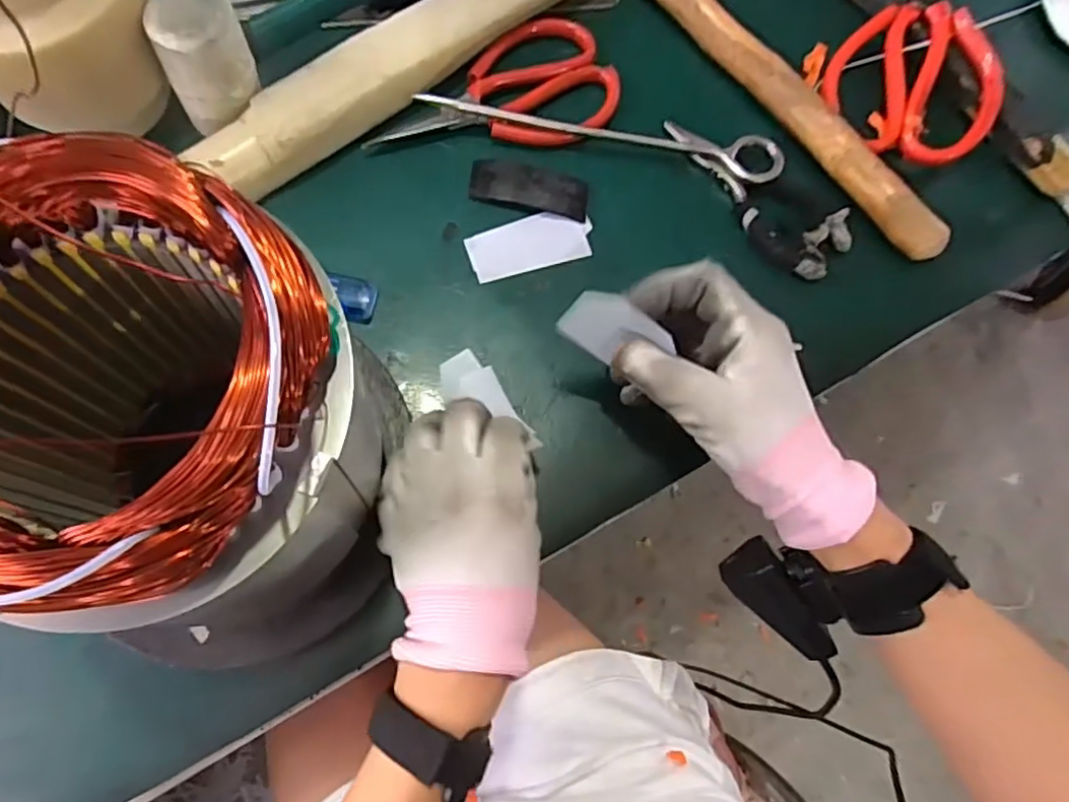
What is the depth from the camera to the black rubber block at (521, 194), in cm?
38.2
